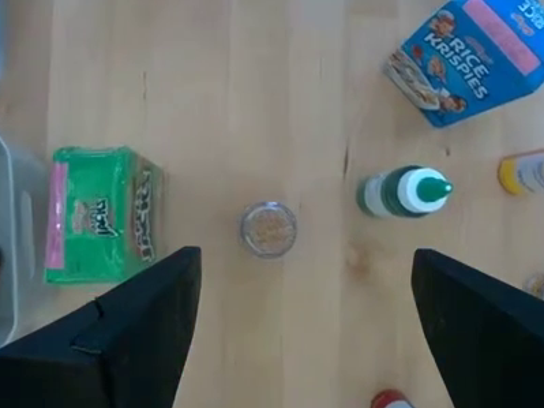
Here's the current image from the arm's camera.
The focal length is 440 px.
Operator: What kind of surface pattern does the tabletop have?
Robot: Light wood grain with knots
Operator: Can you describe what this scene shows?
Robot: Looking down at a light wooden table, a small round clear container sits between two dark gripper fingers. Around it are a green package with a pink strip, a blue Rice Krispies box, and a white and green bottle. More items, including a translucent container on the left, are partly cut off by the edges of the view.
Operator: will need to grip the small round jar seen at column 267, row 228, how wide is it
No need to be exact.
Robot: It measures about 4 cm.
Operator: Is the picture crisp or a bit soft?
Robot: A bit soft
